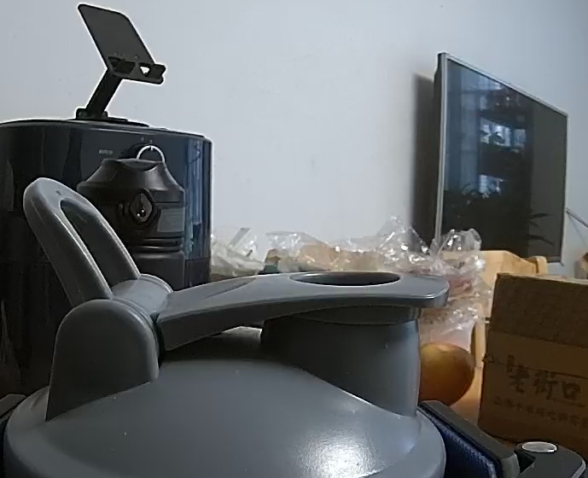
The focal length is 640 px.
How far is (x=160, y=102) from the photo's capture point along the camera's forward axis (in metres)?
1.129

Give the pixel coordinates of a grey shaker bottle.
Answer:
(216, 446)

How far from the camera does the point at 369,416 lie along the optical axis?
0.110 m

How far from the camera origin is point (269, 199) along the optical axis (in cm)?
134.1

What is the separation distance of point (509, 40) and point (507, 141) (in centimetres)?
42.4

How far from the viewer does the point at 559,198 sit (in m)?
2.269

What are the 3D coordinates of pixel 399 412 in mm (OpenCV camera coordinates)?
(21, 33, 119)

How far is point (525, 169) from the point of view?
203.0 centimetres

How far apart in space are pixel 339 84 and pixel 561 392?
1047 millimetres

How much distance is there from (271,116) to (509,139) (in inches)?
38.01

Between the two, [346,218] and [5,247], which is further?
[346,218]

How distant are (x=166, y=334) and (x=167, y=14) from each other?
1.119 m

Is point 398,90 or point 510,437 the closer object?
point 510,437

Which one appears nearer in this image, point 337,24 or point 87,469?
point 87,469

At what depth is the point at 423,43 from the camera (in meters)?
1.699

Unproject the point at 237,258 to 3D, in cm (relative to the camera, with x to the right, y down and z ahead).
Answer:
(-7.7, 2.6, 86.5)

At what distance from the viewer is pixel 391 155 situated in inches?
63.99

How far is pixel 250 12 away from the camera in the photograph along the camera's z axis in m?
1.264
